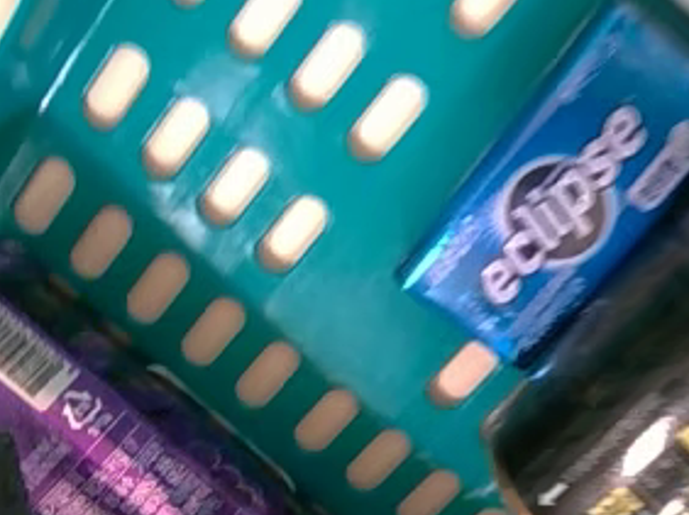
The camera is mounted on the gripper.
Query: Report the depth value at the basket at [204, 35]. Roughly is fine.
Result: Close to 0.22m.
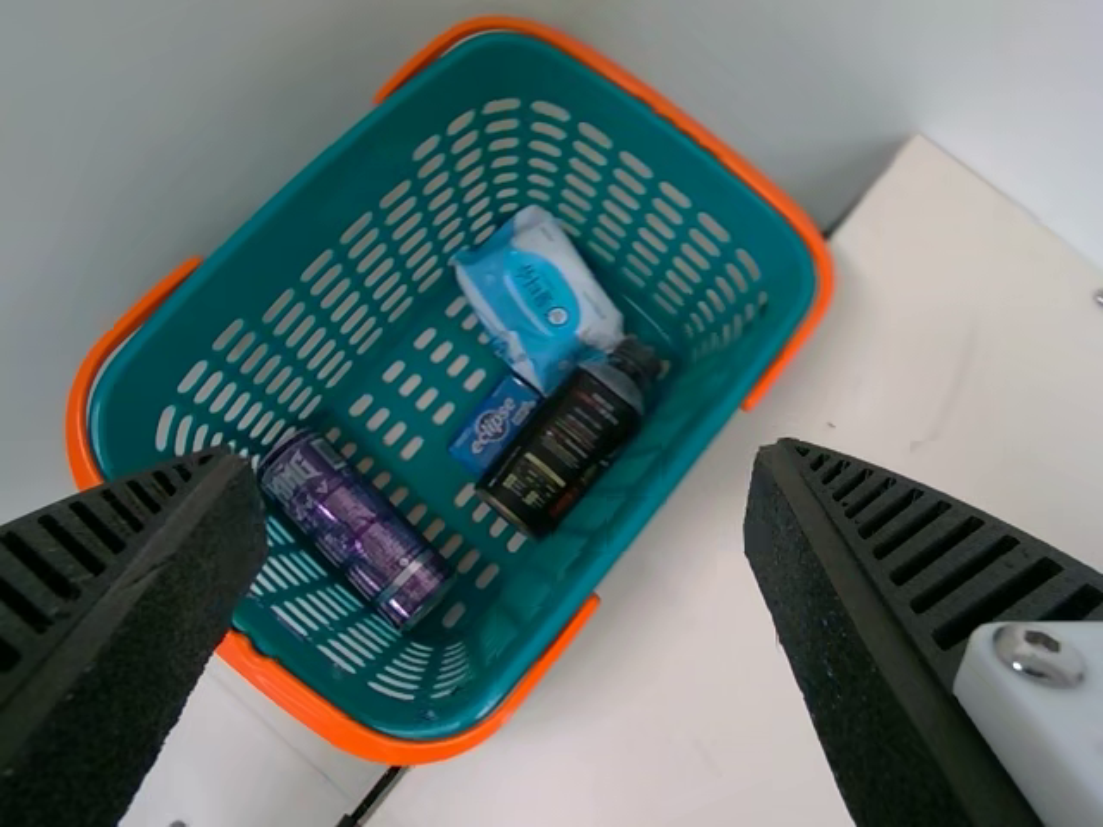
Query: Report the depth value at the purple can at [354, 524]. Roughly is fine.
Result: Close to 0.45m.
